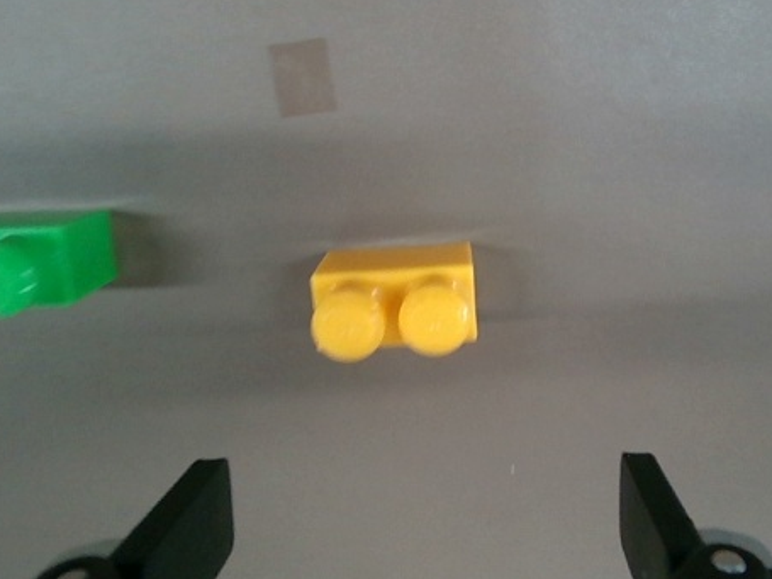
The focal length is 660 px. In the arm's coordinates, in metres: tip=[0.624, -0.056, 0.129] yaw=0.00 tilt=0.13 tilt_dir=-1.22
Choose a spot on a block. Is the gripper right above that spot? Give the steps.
Block: at (402, 296)
Going straight down, the gripper lands at: (432, 346)
Error right in the image ≈ -0.010 m
Error up in the image ≈ 0.014 m
Image right, in the arm's axes = (cos(yaw), sin(yaw)) = (cos(0.00), sin(0.00)) = (1.000, 0.000)
Image up, in the arm's axes = (-sin(yaw), cos(yaw)) = (0.000, 1.000)
Move = error right × image right + error up × image up = -0.010 × (1.000, 0.000) + 0.014 × (0.000, 1.000) = (-0.010, 0.014) m
Goal = tip + move = (0.624, -0.056) + (-0.010, 0.014) = (0.614, -0.042) m
Distance to move = √((-0.010)² + 0.014²) = 0.017 m
Lined up (within 0.02 m)? 0.017 < 0.02, so yes
